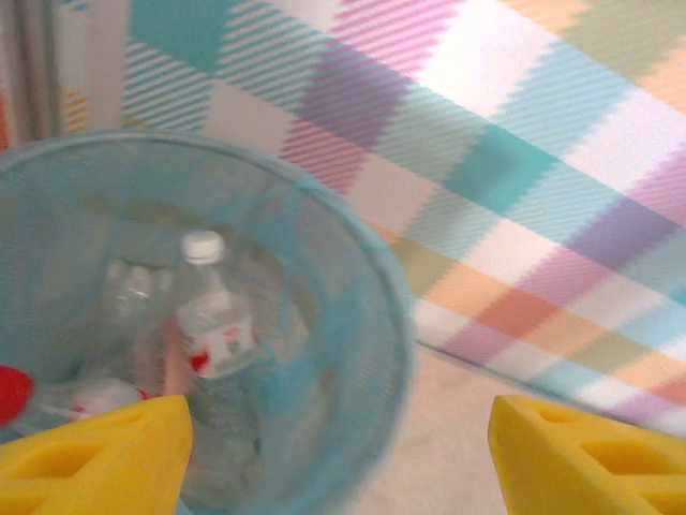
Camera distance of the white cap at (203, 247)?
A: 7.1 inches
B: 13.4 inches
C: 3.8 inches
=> B
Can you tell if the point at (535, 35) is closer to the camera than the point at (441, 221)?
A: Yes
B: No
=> A
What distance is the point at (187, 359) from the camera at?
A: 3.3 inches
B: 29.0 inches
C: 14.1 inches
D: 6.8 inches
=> C
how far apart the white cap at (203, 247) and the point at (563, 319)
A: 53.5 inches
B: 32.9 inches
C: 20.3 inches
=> C
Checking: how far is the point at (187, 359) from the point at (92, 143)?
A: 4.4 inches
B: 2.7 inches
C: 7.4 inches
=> C
